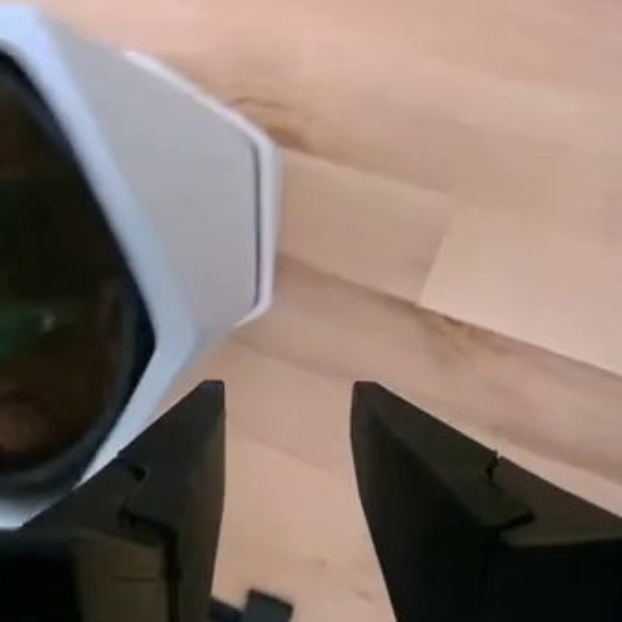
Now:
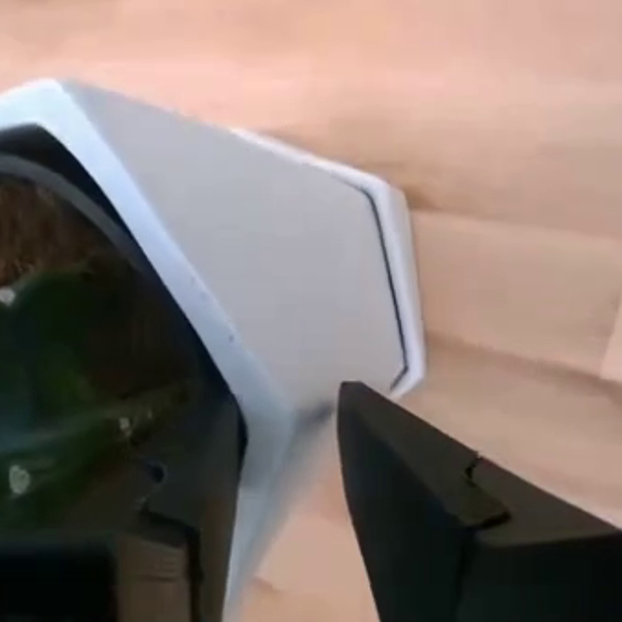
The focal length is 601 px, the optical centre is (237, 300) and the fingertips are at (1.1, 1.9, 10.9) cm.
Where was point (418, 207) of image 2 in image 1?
[292, 146]
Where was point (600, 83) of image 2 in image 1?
[455, 68]
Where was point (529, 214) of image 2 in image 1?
[382, 165]
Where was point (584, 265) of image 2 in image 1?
[418, 213]
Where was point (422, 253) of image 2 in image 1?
[289, 188]
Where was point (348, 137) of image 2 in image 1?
[244, 76]
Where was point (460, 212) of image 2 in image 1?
[327, 156]
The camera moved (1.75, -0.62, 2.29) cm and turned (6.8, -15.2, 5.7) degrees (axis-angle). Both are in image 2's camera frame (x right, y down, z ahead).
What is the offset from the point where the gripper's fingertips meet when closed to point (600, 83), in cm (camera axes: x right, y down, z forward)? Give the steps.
Match in image 1: (455, 68)
Lens distortion: small, but there's too little parallax to triangulate reliably
Depth by eye ≈ 17.4 cm
Right of the camera ≈ 10.7 cm
Down from the camera ≈ -6.4 cm
From the fingertips = (right, down, depth) - fingertips = (10.7, -6.4, 17.4) - (1.1, 1.9, 10.9) = (9.6, -8.3, 6.5) cm
Between the fingers? no
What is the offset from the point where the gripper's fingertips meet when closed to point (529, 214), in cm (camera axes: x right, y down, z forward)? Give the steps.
Match in image 1: (382, 165)
Lens distortion: small, but there's too little parallax to triangulate reliably
Depth by eye ≈ 19.1 cm
Right of the camera = (x - centre x) × depth / focal length = (529 - 237) × 19.1 / 601 = 9.3 cm
Down from the camera = (y - centre y) × depth / focal length = (214 - 300) × 19.1 / 601 = -2.7 cm
From the fingertips = (right, down, depth) - fingertips = (9.3, -2.7, 19.1) - (1.1, 1.9, 10.9) = (8.2, -4.6, 8.2) cm
Between the fingers? no
